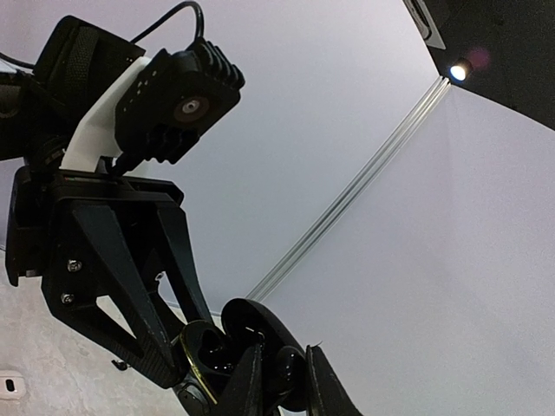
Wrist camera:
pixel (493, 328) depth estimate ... 436mm.
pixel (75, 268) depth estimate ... 103mm.
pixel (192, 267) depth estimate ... 131mm.
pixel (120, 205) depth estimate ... 122mm.
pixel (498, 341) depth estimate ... 419mm.
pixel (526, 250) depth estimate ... 444mm.
